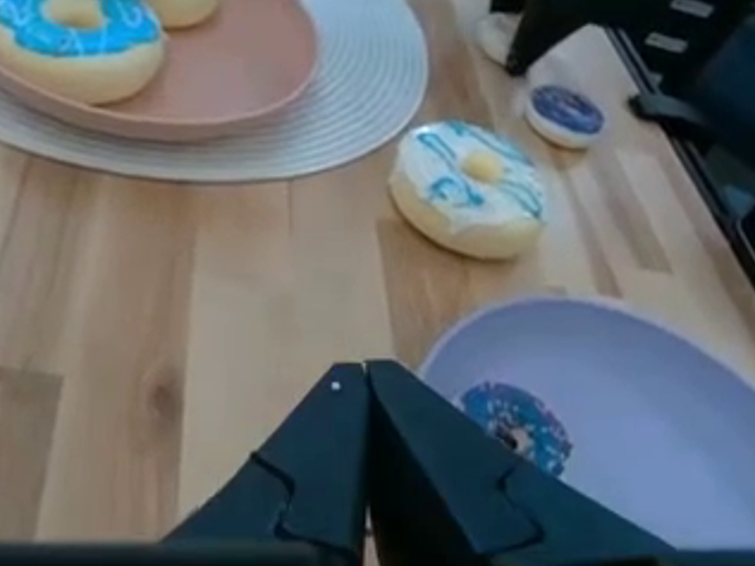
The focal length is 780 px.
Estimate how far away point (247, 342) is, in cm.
30.9
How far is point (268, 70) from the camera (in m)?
0.42
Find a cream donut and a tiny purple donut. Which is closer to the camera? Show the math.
Cream donut: at (467, 187), depth ≈ 37.1 cm
Tiny purple donut: at (502, 409), depth ≈ 29.7 cm
Compare the depths: 29.7 < 37.1
Closer to the camera: tiny purple donut
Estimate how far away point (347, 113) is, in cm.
43.4
